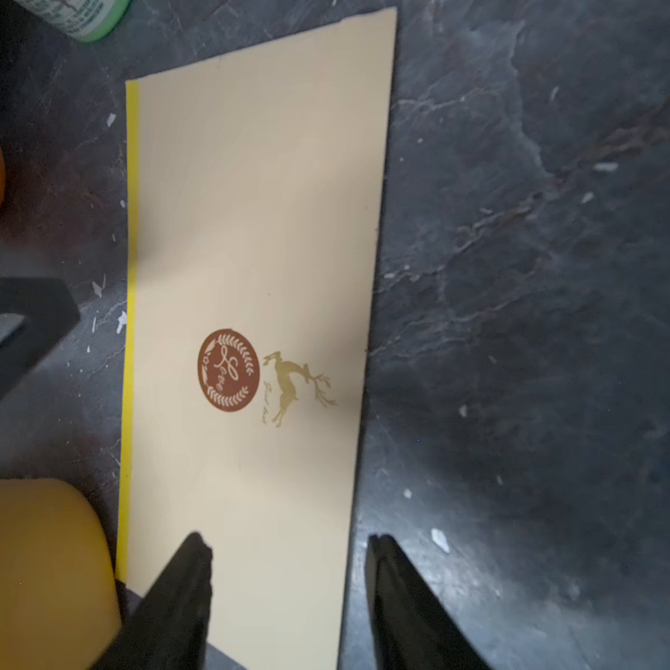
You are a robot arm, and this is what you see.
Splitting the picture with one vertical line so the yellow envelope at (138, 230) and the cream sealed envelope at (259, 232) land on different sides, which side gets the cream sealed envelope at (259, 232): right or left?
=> right
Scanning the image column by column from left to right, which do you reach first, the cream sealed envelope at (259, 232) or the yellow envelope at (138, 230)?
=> the yellow envelope
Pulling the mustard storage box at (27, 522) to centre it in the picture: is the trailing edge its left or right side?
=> left
